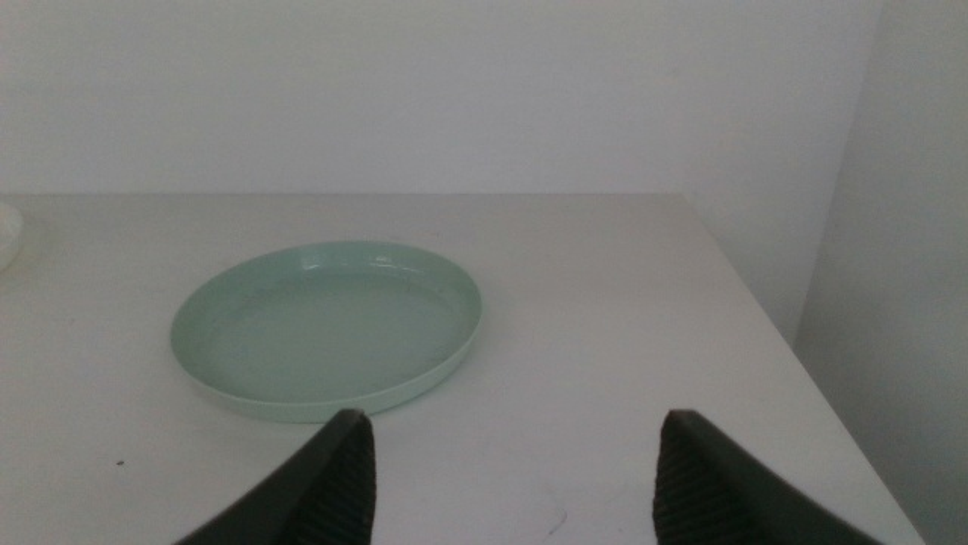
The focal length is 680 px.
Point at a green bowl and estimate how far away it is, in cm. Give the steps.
Pixel: (327, 327)
Endpoints: (177, 358), (480, 303)
Size in pixels = √((480 − 177)² + (358 − 303)²) = 308 px
Real size ≈ 18.5 cm
Depth = focal length × real size / size in pixels = 680 × 18.5 / 308 = 40.8 cm
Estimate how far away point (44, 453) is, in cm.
34.1
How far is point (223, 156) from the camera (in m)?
0.628
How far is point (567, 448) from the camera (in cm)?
35.2
